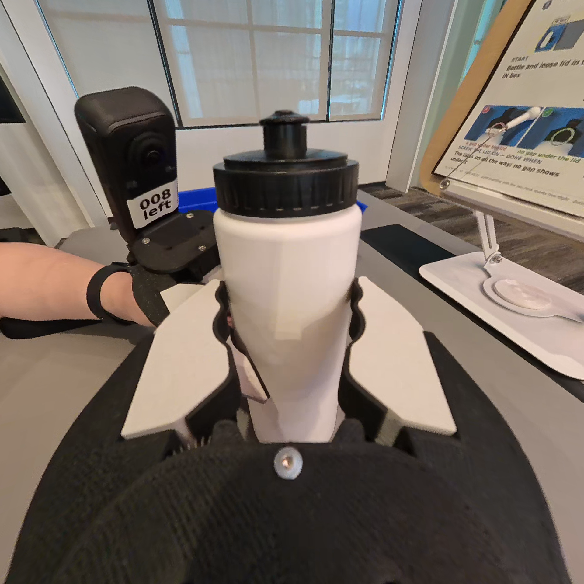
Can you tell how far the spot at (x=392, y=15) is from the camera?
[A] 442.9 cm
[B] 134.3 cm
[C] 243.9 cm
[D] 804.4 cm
[C]
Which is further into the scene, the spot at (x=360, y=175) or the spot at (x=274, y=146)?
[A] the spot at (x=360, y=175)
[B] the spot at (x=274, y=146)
[A]
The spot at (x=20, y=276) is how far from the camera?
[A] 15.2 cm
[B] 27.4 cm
[B]
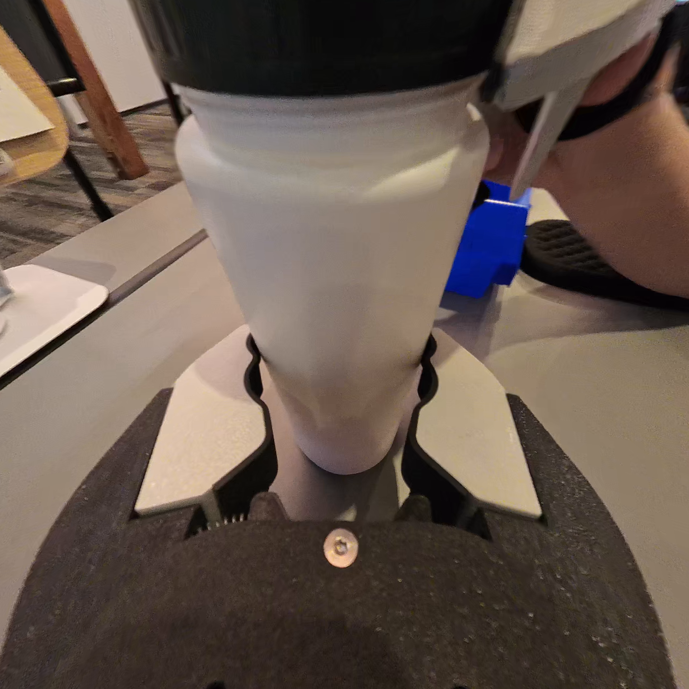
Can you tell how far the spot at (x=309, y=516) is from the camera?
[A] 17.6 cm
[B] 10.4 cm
[A]
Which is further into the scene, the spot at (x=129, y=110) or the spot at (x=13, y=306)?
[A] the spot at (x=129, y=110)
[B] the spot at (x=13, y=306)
[A]
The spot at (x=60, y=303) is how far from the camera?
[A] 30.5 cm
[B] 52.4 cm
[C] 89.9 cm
[A]
